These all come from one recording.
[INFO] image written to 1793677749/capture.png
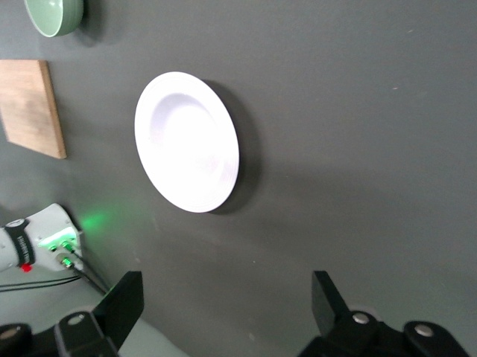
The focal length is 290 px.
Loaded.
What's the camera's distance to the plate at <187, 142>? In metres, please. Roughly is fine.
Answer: Approx. 0.47m.
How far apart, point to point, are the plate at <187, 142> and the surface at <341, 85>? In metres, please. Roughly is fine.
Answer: Approx. 0.26m.
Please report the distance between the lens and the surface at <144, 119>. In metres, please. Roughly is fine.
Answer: Approx. 0.48m.
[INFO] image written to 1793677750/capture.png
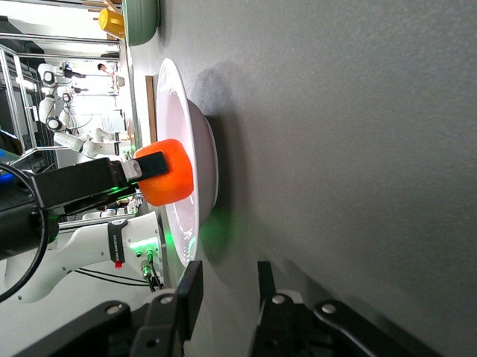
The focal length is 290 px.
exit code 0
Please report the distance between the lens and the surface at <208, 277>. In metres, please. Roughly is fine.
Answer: Approx. 0.36m.
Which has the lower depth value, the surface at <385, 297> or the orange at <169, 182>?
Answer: The surface at <385, 297>.
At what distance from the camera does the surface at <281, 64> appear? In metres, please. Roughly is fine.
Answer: Approx. 0.16m.
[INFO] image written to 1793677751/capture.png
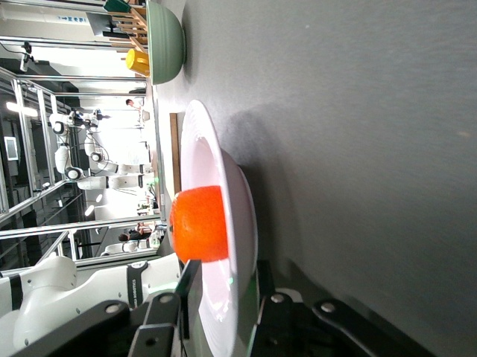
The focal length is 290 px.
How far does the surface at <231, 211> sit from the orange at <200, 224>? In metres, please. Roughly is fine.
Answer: Approx. 0.05m.
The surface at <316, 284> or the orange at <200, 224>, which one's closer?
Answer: The surface at <316, 284>.
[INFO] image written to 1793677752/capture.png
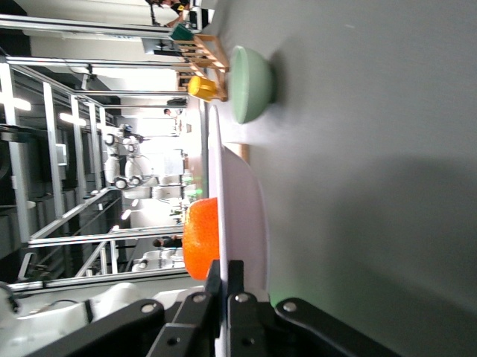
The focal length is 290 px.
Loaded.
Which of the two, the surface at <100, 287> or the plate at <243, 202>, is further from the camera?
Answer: The surface at <100, 287>.
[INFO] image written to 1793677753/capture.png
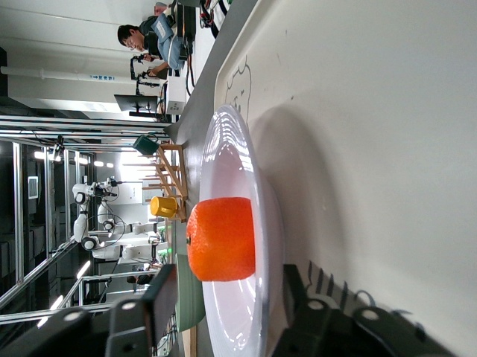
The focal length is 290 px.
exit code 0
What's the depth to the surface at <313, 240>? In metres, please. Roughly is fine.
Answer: Approx. 0.16m.
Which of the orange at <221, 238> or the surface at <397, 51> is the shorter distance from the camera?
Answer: The surface at <397, 51>.
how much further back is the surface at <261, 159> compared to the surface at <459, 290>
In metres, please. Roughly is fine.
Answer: Approx. 0.16m.
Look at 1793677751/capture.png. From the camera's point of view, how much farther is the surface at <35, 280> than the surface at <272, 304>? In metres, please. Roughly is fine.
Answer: Approx. 0.63m.
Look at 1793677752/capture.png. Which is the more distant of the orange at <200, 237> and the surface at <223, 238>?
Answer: The orange at <200, 237>.
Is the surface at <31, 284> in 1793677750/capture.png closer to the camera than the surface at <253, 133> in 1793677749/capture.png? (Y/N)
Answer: N.
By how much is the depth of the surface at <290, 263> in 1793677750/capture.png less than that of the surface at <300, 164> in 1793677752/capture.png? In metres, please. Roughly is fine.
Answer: 0.23m.
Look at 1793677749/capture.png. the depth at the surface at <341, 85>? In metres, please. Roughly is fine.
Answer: Approx. 0.32m.
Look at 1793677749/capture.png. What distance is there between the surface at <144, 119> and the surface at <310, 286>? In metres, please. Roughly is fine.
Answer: Approx. 0.38m.
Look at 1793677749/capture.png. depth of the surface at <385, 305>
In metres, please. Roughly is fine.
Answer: Approx. 0.37m.
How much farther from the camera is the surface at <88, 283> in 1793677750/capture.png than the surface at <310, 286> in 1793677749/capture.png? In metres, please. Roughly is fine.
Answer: 0.50m.
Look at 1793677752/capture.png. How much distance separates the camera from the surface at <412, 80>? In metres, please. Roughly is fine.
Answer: Approx. 0.20m.
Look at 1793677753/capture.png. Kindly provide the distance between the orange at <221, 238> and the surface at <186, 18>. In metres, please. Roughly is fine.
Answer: Approx. 0.80m.
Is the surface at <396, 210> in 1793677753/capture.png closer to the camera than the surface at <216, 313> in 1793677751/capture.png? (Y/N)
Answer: Y.
